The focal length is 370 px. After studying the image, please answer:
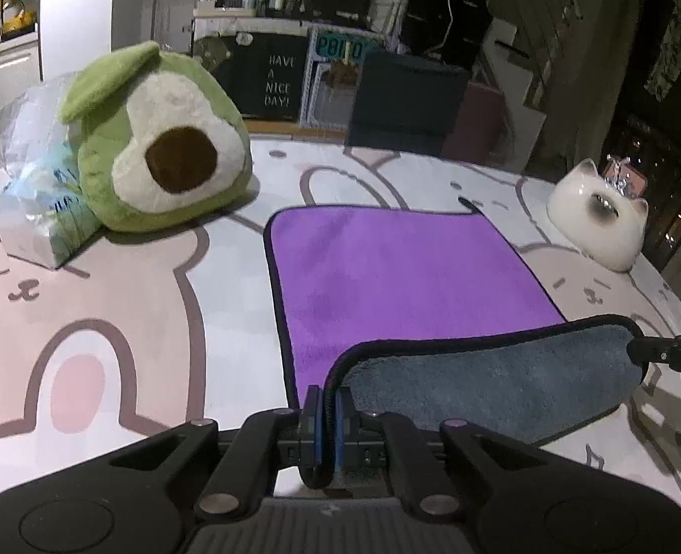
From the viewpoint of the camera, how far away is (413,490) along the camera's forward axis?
0.200 ft

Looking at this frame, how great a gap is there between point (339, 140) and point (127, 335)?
196.2 cm

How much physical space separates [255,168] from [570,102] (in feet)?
9.990

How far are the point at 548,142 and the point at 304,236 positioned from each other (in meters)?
3.085

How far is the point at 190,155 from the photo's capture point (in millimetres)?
305

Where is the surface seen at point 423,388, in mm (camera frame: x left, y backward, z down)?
(-45, -190, 59)

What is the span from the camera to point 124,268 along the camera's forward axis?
11.21 inches

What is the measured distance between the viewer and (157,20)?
1.646 m

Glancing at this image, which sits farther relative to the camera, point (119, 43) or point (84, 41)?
point (119, 43)

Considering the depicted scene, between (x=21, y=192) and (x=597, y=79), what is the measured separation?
10.944 ft

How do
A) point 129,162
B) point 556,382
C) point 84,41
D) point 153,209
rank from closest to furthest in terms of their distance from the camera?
point 556,382, point 129,162, point 153,209, point 84,41

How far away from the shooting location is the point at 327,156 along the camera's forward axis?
0.513 m

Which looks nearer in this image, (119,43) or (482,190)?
(482,190)

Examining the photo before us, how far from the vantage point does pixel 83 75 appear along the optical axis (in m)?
0.246

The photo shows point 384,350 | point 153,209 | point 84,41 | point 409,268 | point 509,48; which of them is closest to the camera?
point 384,350

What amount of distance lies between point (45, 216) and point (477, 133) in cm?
205.0

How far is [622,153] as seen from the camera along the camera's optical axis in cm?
219.0

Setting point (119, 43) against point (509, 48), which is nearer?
point (119, 43)

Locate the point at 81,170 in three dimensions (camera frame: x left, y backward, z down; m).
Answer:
(0.225, -0.262, -0.099)

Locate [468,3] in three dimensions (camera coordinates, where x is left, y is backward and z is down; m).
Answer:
(-0.679, -1.497, -1.452)

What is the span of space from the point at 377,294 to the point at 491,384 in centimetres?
13.2

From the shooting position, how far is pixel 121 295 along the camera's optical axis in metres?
0.263

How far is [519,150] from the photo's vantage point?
2.268 meters
